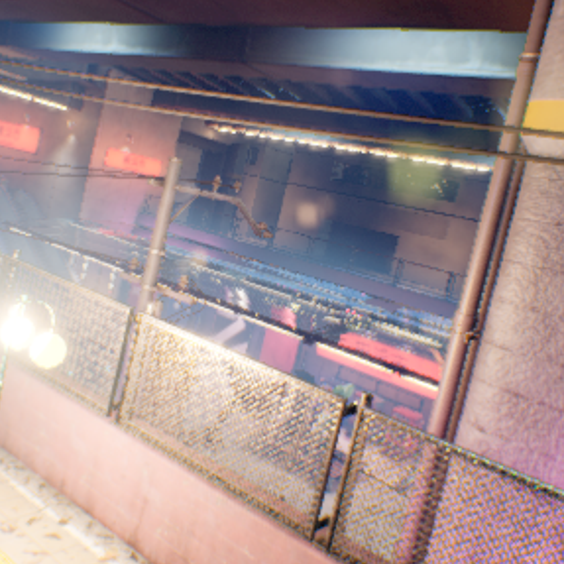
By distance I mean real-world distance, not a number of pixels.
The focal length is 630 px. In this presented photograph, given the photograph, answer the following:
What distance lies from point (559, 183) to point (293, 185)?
52309 mm

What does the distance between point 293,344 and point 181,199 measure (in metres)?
18.7

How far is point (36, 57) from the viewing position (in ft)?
94.1

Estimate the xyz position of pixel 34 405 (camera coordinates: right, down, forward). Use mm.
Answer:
(-2876, 1406, 7214)

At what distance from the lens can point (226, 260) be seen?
79.1ft

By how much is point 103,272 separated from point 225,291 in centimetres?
862

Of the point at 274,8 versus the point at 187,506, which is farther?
the point at 274,8

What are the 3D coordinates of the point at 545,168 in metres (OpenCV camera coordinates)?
(2.39, -1.07, 5.85)

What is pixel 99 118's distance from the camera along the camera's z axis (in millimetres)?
35154

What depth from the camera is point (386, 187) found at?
53585 mm

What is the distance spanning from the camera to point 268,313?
33.5 meters

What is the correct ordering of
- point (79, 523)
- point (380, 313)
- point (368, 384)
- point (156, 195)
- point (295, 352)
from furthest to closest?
point (156, 195) > point (295, 352) > point (368, 384) > point (380, 313) > point (79, 523)

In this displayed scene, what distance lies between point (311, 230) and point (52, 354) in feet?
170

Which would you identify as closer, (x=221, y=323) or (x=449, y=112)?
(x=449, y=112)

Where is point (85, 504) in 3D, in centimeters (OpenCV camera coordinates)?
(-208, 231, 667)

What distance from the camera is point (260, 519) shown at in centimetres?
546

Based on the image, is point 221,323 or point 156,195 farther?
point 156,195

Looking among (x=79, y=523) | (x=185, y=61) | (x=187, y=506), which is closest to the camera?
(x=187, y=506)

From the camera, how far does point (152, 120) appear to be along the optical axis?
125 ft

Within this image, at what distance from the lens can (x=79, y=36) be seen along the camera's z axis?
964 inches

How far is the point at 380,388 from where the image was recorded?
29956mm

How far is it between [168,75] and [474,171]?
992 inches

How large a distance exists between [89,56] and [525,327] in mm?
23706
